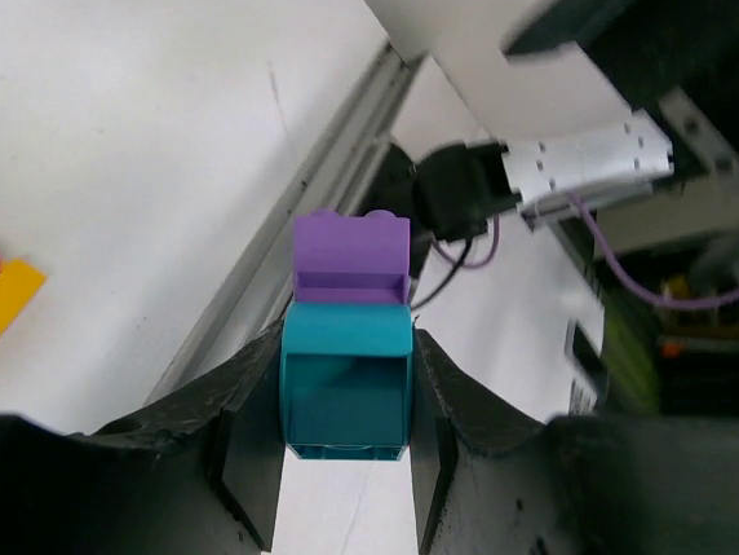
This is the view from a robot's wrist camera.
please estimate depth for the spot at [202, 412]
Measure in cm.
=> 8.2 cm
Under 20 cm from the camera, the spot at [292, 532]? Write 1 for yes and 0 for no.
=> 0
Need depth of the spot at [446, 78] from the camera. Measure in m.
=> 0.719 m
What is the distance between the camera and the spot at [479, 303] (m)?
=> 0.663 m
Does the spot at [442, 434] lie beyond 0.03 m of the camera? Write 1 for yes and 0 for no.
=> 1
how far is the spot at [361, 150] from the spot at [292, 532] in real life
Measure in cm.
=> 39.6 cm
